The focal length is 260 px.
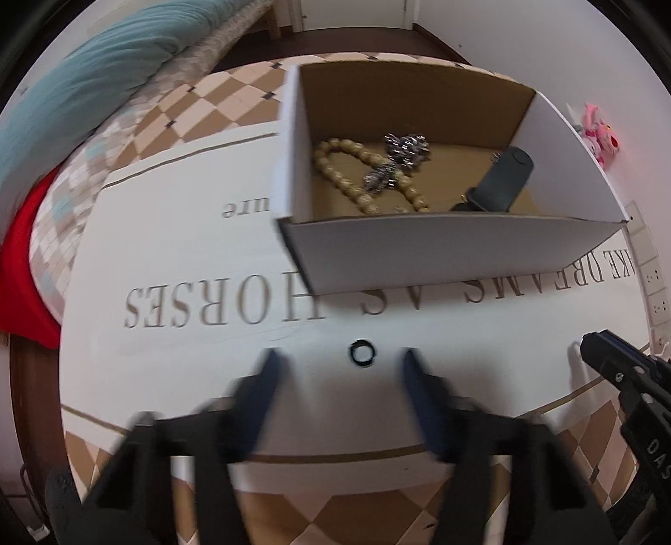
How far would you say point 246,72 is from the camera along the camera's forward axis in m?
0.250

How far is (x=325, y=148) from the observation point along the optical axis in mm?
169

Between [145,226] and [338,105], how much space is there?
168 millimetres

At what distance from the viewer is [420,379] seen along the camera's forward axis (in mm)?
90

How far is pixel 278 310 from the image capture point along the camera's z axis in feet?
0.446

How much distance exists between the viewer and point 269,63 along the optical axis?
0.254 m

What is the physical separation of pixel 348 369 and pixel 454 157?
0.166 metres

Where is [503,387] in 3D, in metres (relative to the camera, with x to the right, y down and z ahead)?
(0.093, 0.062, 0.113)

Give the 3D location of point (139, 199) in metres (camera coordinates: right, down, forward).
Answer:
(-0.172, -0.067, 0.179)

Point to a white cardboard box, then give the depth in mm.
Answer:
[445,259], 106 mm

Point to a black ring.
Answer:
(363, 353)

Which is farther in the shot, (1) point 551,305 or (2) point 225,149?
(2) point 225,149

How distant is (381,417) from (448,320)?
0.061 m

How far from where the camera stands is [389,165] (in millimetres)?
156

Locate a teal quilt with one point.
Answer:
[90,88]

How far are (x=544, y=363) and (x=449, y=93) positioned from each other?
183mm

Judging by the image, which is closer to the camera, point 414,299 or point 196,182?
point 414,299

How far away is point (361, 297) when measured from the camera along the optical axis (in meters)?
0.137

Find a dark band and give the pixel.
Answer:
(505, 178)

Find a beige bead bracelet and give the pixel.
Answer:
(346, 184)

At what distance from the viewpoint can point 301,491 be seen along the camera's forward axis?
99 millimetres

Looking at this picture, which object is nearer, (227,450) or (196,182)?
(227,450)
